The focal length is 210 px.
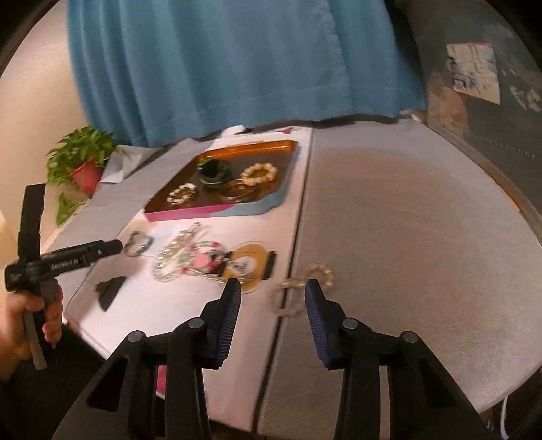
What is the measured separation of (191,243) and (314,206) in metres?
0.153

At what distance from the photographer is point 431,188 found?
222 mm

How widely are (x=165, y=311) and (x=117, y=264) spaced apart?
14.2 centimetres

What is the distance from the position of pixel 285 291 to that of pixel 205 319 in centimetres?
9.6

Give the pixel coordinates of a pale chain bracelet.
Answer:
(291,284)

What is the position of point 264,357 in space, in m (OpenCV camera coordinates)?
(-0.005, 0.088, 0.123)

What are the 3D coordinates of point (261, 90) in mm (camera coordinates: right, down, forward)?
(-29, -382, 484)

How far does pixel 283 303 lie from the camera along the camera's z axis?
15.5 cm

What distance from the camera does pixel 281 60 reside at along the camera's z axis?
421 millimetres

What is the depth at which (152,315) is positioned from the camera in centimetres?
16.4

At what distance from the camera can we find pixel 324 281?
162 millimetres

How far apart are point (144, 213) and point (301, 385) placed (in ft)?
1.081

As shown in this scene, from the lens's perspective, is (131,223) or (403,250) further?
(131,223)

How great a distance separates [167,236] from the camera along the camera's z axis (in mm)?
259

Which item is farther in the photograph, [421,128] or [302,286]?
[421,128]

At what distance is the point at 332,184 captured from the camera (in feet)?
0.890

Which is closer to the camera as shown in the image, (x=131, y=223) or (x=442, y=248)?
(x=442, y=248)

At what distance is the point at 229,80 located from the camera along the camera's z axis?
0.523 meters
